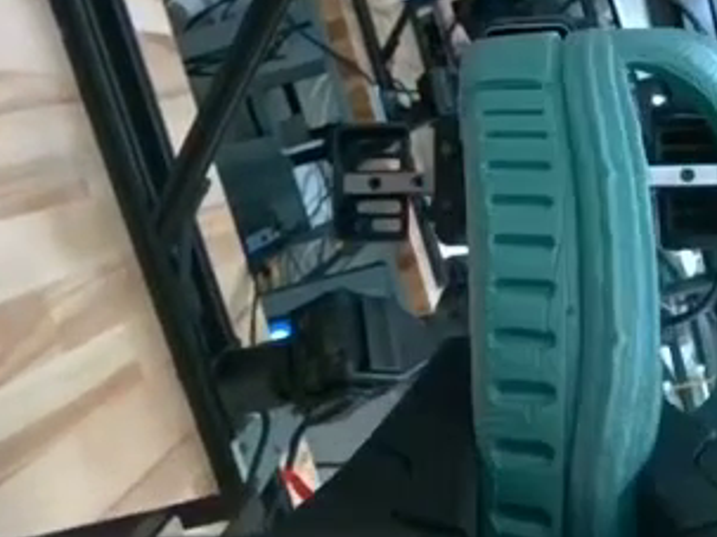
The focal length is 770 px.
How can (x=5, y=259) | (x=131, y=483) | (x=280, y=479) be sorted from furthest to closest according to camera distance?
(x=280, y=479), (x=131, y=483), (x=5, y=259)

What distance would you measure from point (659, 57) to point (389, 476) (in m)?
0.061

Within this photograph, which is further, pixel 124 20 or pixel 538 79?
pixel 124 20

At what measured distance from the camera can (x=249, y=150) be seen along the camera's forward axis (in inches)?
106.24

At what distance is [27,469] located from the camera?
45.2cm

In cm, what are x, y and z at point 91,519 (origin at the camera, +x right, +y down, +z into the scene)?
(-15.6, 14.8, 48.8)

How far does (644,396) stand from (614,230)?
16mm

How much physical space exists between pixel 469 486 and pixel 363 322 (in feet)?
1.728

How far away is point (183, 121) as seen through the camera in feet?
2.377

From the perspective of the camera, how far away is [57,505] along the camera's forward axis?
1.528ft

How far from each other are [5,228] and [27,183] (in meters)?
0.041

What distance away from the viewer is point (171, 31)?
0.764m

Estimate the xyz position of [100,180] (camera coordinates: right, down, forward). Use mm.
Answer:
(-184, -64, 587)

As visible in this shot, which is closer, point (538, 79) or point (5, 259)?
point (538, 79)

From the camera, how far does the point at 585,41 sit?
0.082 meters

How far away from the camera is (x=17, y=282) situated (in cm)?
48.2

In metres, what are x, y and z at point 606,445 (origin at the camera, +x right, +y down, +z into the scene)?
(0.023, 0.017, 0.070)

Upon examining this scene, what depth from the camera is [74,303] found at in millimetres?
526

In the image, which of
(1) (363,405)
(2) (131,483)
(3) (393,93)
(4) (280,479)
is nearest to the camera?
(2) (131,483)

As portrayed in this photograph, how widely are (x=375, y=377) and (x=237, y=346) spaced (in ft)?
0.487

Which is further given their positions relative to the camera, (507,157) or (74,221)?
(74,221)

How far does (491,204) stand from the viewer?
3.14 inches

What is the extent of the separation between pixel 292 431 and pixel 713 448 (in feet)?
1.983
